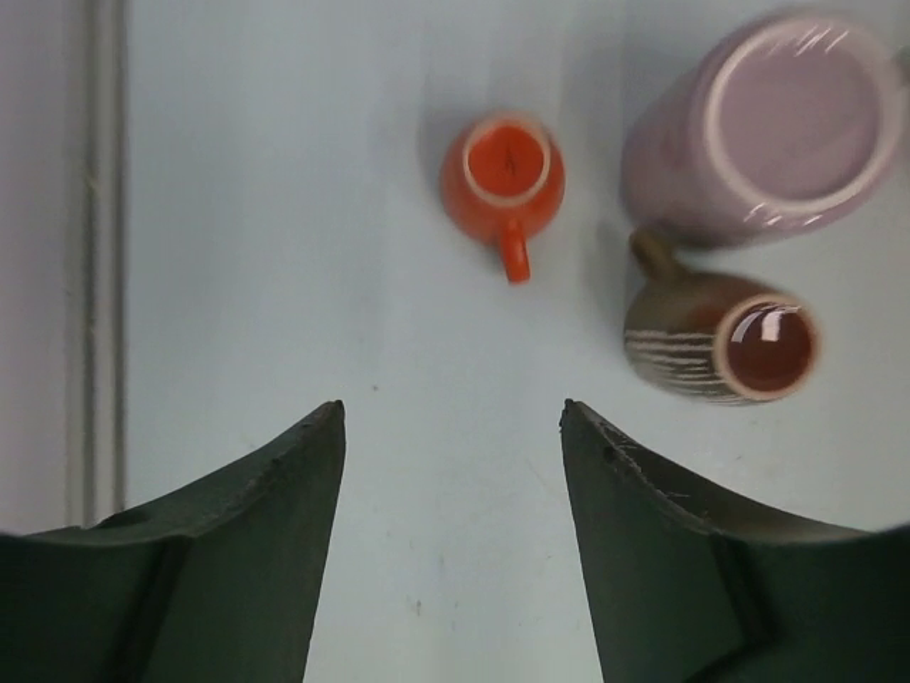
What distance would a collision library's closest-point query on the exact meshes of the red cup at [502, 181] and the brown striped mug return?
~39 mm

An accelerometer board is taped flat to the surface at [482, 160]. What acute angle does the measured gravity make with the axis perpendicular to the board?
~9 degrees

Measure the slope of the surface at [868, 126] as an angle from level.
~10 degrees

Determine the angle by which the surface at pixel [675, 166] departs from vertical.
~2 degrees

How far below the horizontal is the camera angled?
~85 degrees

